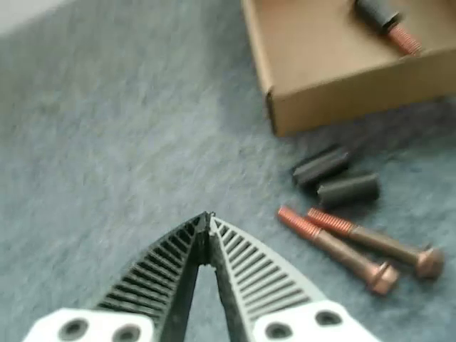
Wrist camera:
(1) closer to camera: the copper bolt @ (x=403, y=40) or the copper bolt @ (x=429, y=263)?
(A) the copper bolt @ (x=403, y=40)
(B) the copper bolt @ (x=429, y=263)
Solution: (B)
